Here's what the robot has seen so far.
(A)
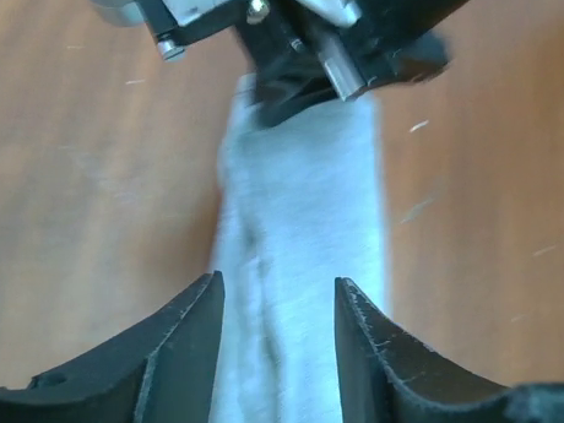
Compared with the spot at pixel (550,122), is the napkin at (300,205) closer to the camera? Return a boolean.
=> True
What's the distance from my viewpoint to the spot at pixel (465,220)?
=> Approx. 0.293 m
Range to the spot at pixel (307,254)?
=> Approx. 0.240 m
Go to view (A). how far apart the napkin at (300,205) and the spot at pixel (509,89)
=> Approx. 0.202 m
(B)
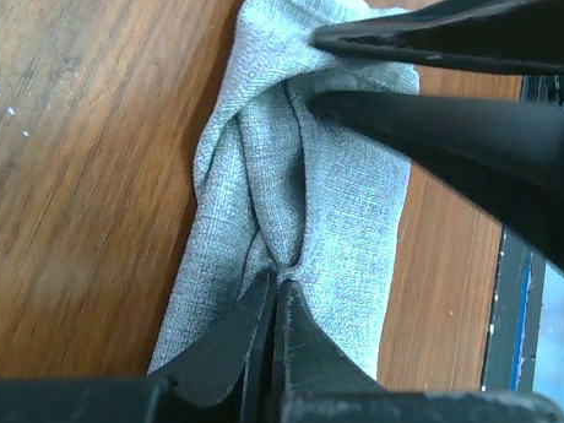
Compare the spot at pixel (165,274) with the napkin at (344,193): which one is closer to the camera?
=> The spot at pixel (165,274)
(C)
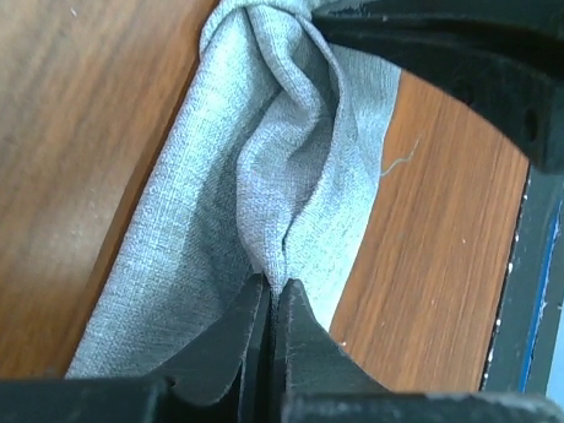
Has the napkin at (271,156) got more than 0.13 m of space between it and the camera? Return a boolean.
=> True
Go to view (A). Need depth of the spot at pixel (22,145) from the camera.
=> Approx. 0.244 m
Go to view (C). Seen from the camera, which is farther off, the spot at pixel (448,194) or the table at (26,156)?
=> The spot at pixel (448,194)
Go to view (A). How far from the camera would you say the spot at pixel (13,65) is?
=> Approx. 0.257 m
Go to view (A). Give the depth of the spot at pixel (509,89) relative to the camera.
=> Approx. 0.342 m
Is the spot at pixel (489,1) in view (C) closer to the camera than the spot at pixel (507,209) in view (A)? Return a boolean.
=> True
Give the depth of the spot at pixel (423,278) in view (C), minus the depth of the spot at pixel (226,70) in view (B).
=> 0.126 m
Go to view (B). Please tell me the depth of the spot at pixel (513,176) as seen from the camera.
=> Approx. 0.100 m
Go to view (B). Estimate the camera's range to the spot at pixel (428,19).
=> Approx. 0.126 m
